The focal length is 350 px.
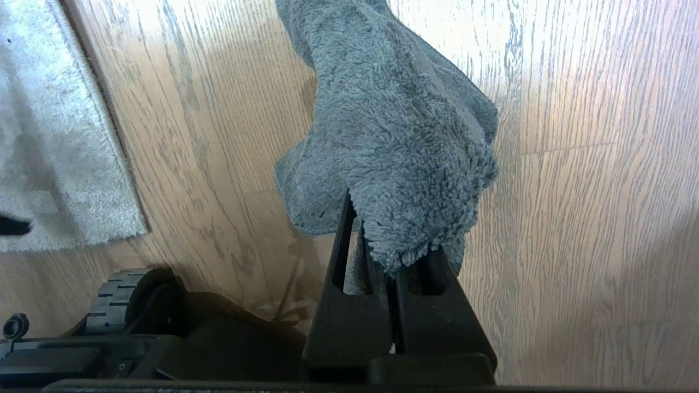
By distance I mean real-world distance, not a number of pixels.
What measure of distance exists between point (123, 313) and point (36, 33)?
34.6 cm

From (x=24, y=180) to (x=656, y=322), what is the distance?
98.6 cm

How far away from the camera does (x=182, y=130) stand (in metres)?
0.46

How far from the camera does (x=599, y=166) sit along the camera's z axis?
471 millimetres

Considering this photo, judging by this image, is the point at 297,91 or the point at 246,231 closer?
the point at 297,91

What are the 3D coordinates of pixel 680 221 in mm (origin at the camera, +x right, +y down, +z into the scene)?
(494, 40, 505)

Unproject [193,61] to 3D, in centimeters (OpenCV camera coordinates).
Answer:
(-19.0, -16.3, 42.7)

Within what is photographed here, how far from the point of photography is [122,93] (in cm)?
44.2

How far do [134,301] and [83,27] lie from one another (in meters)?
0.34

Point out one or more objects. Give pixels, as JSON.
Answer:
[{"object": "grey-teal fuzzy cloth", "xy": [393, 137]}]

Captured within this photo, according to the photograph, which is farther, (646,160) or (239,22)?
(646,160)

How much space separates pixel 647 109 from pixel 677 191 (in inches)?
5.58

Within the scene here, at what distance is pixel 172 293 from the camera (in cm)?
51.4

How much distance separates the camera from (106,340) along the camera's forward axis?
375 mm

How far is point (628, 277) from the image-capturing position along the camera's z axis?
539 mm

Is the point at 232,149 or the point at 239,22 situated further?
the point at 232,149

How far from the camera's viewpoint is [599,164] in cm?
47.0

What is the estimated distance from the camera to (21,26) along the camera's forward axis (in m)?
0.40
